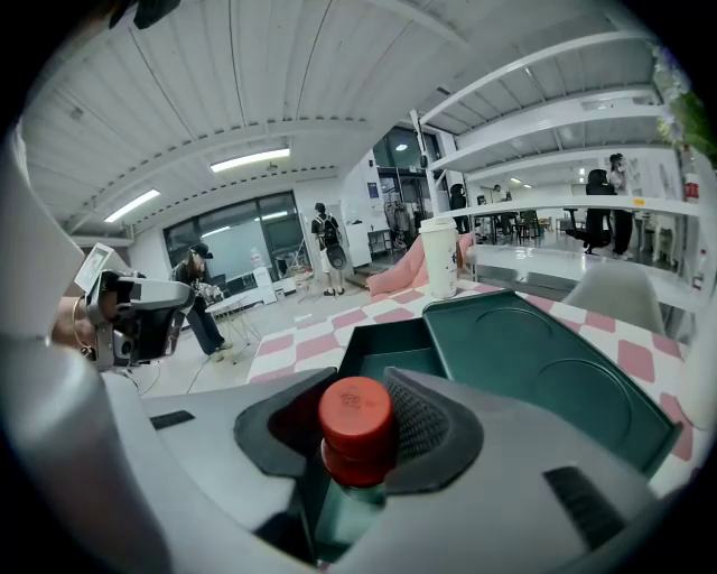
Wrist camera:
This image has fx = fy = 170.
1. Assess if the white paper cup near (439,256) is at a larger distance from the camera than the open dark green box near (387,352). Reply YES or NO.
YES.
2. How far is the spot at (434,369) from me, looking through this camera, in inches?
8.0
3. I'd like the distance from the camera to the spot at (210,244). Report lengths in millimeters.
3413
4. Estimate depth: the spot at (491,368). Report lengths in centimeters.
10.7
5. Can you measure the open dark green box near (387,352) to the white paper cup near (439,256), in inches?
9.9
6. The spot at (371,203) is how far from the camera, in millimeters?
4513
